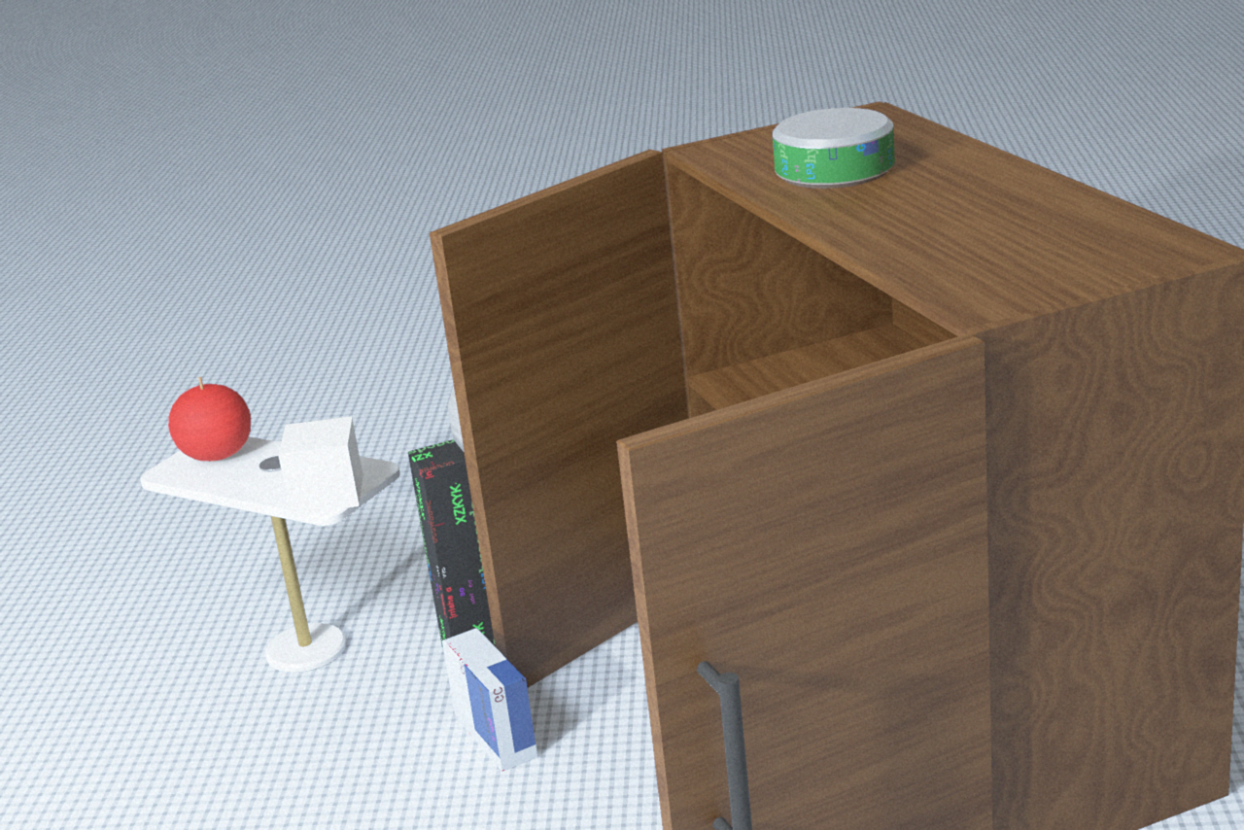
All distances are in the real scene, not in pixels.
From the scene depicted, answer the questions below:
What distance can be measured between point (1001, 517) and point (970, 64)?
2.072m

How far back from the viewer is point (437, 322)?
2112 millimetres

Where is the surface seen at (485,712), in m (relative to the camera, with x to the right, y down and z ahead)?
(-0.100, 0.219, 1.270)

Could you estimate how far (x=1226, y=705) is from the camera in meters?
1.134

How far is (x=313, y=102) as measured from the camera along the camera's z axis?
10.417ft

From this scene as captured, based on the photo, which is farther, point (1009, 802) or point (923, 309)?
point (1009, 802)

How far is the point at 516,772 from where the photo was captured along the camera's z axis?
1.275 meters

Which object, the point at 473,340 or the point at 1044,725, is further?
the point at 473,340

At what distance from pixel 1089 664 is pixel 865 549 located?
21.2 centimetres

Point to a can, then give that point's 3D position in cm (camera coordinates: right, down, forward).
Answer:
(834, 148), at (14.5, -18.3, 118.4)

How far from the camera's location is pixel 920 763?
1032 mm

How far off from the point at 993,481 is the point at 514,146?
188.4 centimetres

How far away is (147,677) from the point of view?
1.446 metres

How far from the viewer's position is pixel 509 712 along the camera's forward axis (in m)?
1.261

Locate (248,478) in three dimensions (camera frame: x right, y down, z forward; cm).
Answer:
(-29.8, 5.1, 137.7)

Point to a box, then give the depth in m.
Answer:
(450, 539), 1.359 m

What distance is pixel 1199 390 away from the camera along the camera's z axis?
3.362 feet

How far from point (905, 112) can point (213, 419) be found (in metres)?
0.598

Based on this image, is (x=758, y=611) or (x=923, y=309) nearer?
(x=758, y=611)
